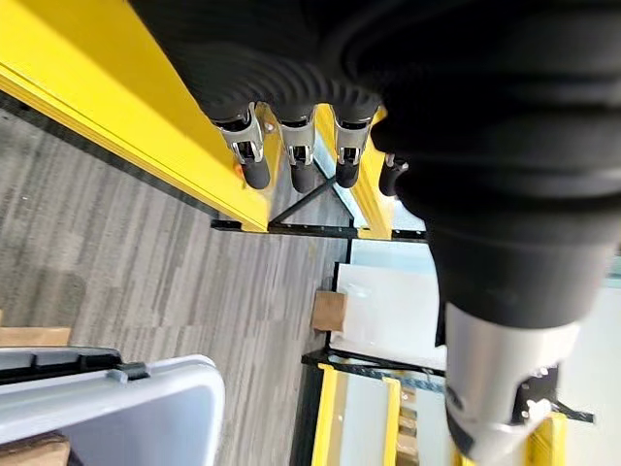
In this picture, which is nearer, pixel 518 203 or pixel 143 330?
pixel 518 203

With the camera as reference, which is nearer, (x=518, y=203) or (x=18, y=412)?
(x=518, y=203)

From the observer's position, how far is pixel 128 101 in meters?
0.53

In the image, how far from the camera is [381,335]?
1.97 metres

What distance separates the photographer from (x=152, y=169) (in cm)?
60.8

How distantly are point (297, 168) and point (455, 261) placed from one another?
0.13 metres

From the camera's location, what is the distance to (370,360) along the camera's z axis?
6.341ft

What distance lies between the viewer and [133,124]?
0.54m

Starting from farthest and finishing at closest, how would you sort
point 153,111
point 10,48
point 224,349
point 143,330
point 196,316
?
1. point 224,349
2. point 196,316
3. point 143,330
4. point 153,111
5. point 10,48

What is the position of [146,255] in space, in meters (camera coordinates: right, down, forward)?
(-0.441, 0.014, 0.785)

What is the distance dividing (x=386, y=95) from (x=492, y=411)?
7.5 centimetres

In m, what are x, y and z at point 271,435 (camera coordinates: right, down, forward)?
(-0.231, 0.928, 1.530)

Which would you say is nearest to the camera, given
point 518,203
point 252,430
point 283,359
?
point 518,203

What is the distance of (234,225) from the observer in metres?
0.97

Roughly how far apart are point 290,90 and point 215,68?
0.060 feet

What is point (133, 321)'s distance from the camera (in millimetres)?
773

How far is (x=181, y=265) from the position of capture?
0.89 metres

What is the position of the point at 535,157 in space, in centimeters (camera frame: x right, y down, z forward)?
(3.4, -1.4, 4.7)

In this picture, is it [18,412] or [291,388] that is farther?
[291,388]

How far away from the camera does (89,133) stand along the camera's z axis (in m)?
0.50

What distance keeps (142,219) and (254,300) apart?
1.995 feet

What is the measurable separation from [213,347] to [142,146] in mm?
731

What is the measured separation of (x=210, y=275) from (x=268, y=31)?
1.01 meters
